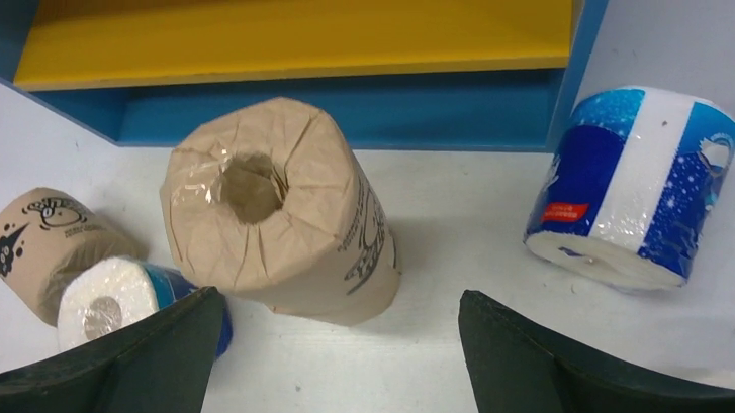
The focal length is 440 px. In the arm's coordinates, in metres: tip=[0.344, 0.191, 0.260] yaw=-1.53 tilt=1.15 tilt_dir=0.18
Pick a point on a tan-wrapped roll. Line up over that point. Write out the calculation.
Tan-wrapped roll: at (52, 237)
Where the gripper would land: (432, 333)
Gap right in the image ≈ -0.350 m
Gap up in the image ≈ 0.092 m
Image right, in the arm's axes = (cos(yaw), sin(yaw)) = (cos(-1.53), sin(-1.53)) = (0.041, -0.999)
Image up, in the arm's axes = (-sin(yaw), cos(yaw)) = (0.999, 0.041)
Move = gap right · image right + gap up · image up = -0.350 · (0.041, -0.999) + 0.092 · (0.999, 0.041) = (0.078, 0.353) m
New position = tip + move = (0.344, 0.191) + (0.078, 0.353) = (0.422, 0.544) m
Length of the move = √(0.078² + 0.353²) = 0.362 m
Lined up already (within 0.02 m)? 0.362 ≥ 0.02, so no
